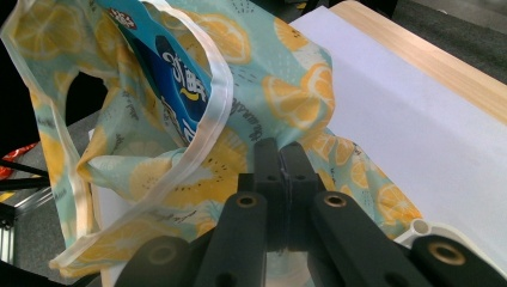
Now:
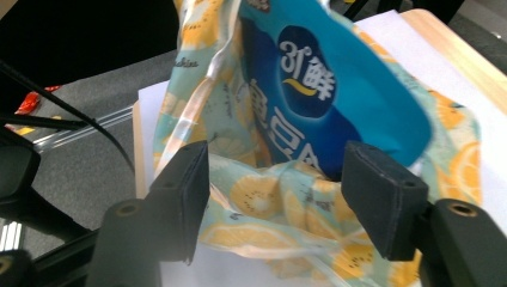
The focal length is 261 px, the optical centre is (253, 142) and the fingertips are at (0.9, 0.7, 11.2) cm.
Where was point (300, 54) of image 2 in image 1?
[177, 62]
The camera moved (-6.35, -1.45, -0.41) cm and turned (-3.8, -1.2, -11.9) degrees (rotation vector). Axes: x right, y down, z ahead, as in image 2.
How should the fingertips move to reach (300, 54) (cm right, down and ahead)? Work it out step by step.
Match in image 1: (177, 62)
Lens distortion: small
With the camera's turn undone = (177, 62) rotated by (3.8, 1.2, 11.9) degrees = (201, 29)
Shift in x = 201 − 300 = -99 px
Pixels from centre = 201 − 253 = -52 px
Depth = (focal length × move right − pixels from centre × move ahead) ÷ shift = (261 × (-6.35) − (-52) × (-0.41)) ÷ (-99) = (-1657.35 − 21.32) ÷ (-99) = -1678.67 ÷ (-99) = 17.0 cm
Right of the camera = (x − centre x) × depth ÷ focal length = (300 − 253) × 17.0 ÷ 261 = 3.1 cm
Down from the camera = (y − centre y) × depth ÷ focal length = (54 − 142) × 17.0 ÷ 261 = -5.7 cm
Offset = (right, down, depth) − fingertips = (3.1, -5.7, 17.0) − (0.9, 0.7, 11.2) = (2.2, -6.4, 5.8) cm
Would the fingertips close on that exact spot? no
